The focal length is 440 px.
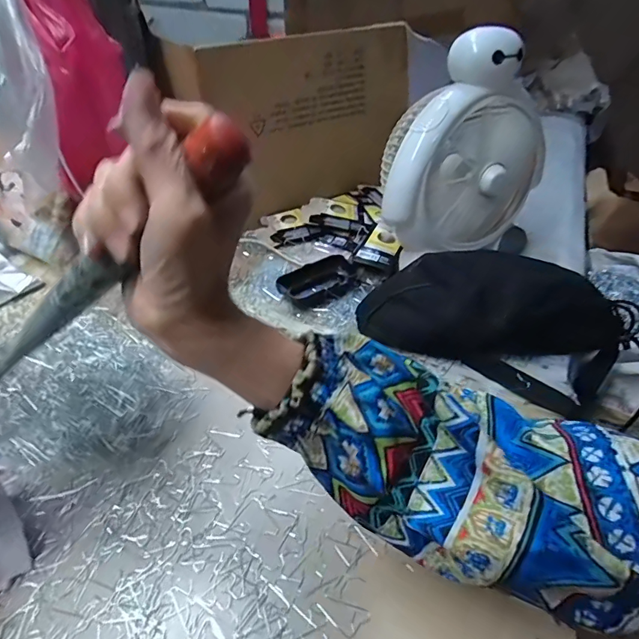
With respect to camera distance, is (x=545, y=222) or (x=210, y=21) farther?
(x=210, y=21)

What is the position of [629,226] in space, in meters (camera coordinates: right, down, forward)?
(0.545, -0.163, 0.778)

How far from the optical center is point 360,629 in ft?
1.003

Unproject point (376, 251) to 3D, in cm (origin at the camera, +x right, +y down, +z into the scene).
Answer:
(7.8, -9.2, 60.1)

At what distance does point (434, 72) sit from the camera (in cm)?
81.1

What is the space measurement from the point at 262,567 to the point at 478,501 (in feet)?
0.613

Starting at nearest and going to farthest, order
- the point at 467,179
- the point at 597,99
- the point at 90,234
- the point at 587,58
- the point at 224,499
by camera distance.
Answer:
the point at 90,234 < the point at 224,499 < the point at 467,179 < the point at 597,99 < the point at 587,58

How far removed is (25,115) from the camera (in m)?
0.423

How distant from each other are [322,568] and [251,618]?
0.061 meters

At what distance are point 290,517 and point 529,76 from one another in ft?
4.659

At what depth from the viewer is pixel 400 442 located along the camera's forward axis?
0.828ft

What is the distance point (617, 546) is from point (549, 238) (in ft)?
2.085

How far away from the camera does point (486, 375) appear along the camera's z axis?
1.587 ft

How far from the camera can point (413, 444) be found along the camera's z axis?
258 millimetres

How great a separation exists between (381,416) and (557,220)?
692mm

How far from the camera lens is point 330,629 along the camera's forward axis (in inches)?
12.09

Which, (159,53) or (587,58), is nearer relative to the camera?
(159,53)

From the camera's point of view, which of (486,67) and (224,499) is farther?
(486,67)

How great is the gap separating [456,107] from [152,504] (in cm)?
52.7

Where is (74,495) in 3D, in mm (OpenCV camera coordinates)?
(-213, 152, 377)

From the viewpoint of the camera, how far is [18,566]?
327mm

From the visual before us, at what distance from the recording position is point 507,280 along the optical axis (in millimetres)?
455

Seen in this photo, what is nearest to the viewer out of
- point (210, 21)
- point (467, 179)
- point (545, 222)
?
point (467, 179)
